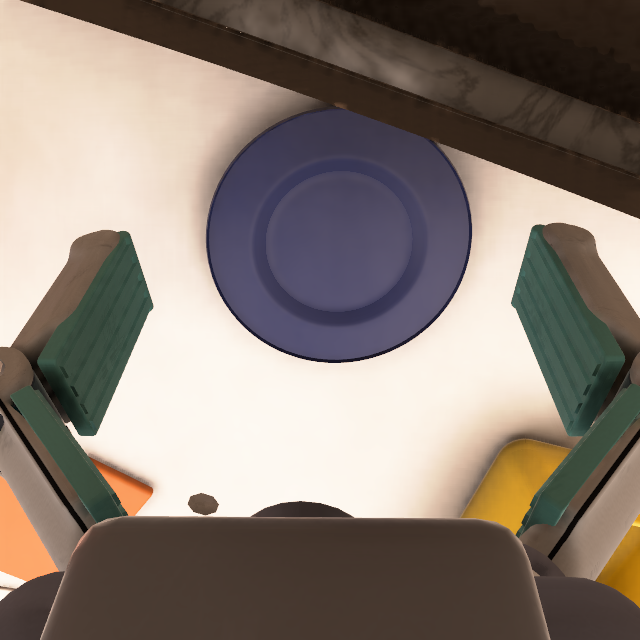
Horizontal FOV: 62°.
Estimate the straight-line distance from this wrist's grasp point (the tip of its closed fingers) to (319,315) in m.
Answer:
0.050

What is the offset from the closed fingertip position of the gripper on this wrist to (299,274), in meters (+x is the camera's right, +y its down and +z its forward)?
(-0.009, -0.001, 0.042)

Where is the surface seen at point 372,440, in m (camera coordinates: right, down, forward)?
(0.022, 0.050, 0.218)

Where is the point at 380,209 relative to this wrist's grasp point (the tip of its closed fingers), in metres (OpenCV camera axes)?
(0.017, -0.021, 0.033)

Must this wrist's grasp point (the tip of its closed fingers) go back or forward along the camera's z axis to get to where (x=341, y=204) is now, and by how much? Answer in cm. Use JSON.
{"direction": "forward", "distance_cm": 3.2}

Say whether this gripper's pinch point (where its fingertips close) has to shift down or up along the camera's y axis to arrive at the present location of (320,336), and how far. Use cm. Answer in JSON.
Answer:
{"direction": "down", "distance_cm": 2.0}

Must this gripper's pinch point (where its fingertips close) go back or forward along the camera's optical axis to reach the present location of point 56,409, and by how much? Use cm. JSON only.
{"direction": "back", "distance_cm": 2.8}

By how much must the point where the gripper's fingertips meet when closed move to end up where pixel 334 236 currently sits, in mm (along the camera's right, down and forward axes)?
(2, -13, 36)

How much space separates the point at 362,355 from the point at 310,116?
8.3 centimetres

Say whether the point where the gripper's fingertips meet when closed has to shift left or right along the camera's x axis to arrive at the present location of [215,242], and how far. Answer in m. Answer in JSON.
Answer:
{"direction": "left", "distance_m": 0.036}

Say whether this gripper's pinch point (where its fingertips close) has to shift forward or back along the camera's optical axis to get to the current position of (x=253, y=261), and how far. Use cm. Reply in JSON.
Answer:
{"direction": "forward", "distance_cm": 3.6}

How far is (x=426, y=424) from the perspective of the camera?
0.215 m

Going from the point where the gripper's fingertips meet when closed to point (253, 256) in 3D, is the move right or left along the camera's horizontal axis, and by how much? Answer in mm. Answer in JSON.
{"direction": "left", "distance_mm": 24}

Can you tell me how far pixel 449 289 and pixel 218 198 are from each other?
8.2cm

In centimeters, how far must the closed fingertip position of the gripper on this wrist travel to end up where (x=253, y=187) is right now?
4.3

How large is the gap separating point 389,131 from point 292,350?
3.14 inches

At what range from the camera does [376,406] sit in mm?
210

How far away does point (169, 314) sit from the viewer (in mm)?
188

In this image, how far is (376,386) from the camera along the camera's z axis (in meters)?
0.206

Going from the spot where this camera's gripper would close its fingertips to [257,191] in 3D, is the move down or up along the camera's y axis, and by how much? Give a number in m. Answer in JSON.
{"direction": "up", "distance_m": 0.025}
